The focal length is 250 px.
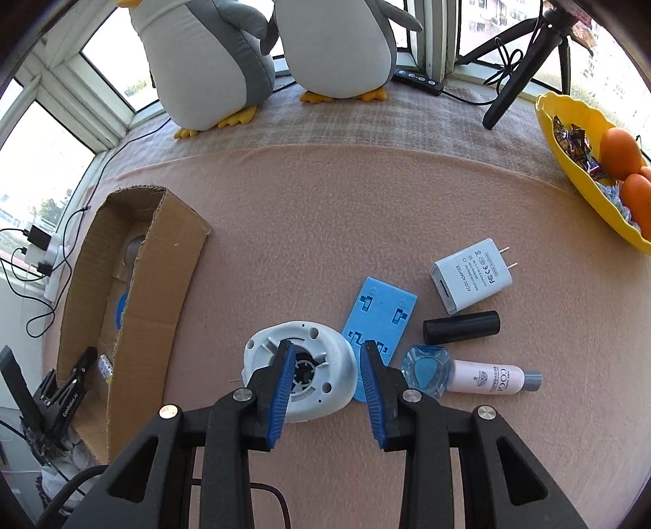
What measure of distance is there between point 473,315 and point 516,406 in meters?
0.080

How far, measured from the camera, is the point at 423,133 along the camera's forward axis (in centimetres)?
20.4

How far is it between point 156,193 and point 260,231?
102 millimetres

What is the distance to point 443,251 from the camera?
6.57 inches

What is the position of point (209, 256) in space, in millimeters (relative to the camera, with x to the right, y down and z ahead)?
(-106, -24, 209)

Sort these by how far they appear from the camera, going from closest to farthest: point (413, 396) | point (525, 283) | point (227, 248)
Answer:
point (413, 396), point (525, 283), point (227, 248)

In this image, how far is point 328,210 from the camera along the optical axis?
195 millimetres

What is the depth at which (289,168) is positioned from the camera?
21.8cm

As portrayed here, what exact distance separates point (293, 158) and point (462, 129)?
0.586 feet

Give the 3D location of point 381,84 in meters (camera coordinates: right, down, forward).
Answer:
(0.061, -0.222, 0.211)

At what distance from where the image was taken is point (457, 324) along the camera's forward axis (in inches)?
5.43

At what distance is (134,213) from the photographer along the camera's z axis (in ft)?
0.786

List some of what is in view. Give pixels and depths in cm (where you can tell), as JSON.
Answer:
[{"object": "blue glass bottle", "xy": [427, 370]}, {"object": "box", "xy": [163, 285], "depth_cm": 16.8}, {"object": "black tripod", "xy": [517, 81]}, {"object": "yellow bowl", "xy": [570, 175]}, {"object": "pink tube", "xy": [488, 379], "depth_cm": 11.9}, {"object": "black cylinder", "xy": [462, 326], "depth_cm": 13.7}]

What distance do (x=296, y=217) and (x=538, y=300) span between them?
0.671 ft

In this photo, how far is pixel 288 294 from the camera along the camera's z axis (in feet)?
0.598

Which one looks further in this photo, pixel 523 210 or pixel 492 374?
pixel 523 210

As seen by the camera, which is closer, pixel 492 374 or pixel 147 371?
pixel 492 374

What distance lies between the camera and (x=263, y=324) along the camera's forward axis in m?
0.180
